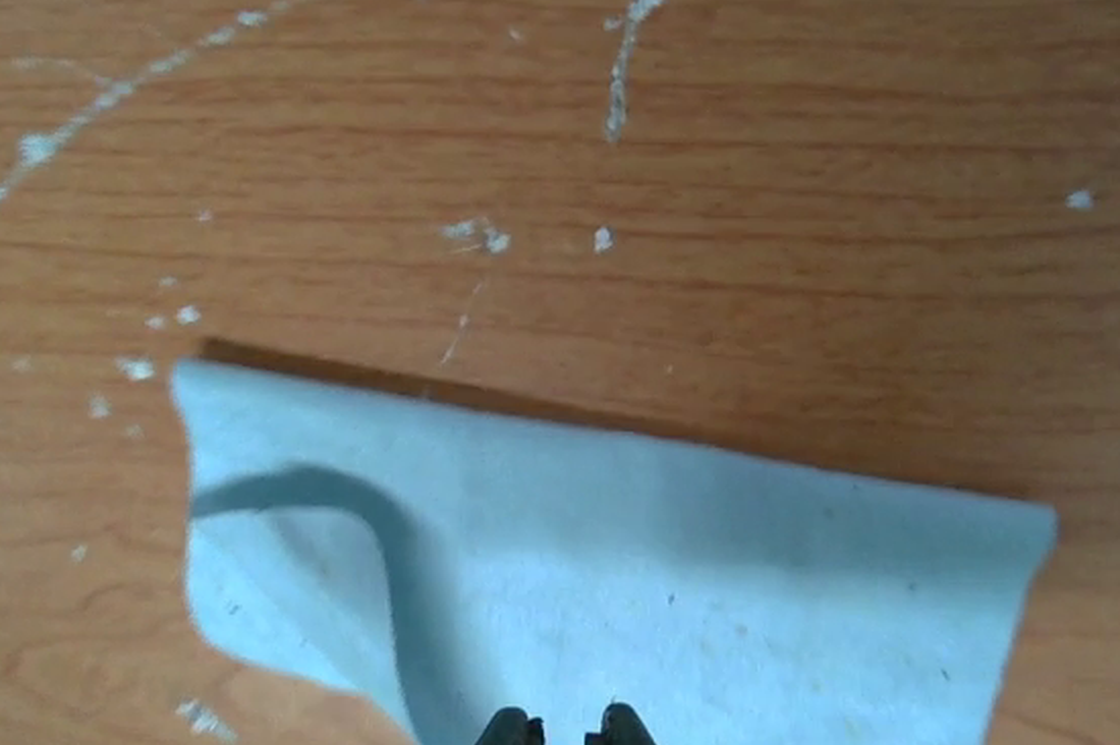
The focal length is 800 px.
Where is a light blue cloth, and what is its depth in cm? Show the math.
Position in the image: (803, 625)
Opposite edges: (187, 557), (993, 700)
Size in the image = √((993 − 187)² + (700 − 557)²) = 819 px
Actual size ≈ 14.2 cm
Distance from the camera = focal length × actual size / size in the image = 800 × 14.2 / 819 = 13.9 cm
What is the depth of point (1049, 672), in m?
0.122
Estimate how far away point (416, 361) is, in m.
0.131
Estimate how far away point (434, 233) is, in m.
0.125
